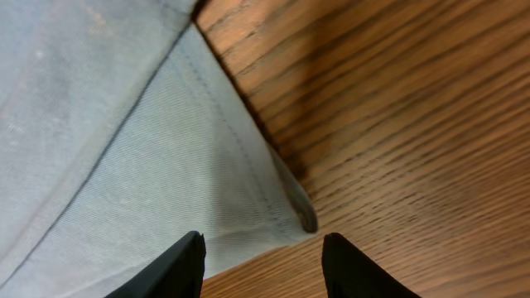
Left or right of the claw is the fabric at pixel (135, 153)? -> Looks like left.
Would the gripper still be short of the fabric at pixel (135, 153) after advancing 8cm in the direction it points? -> Nope.
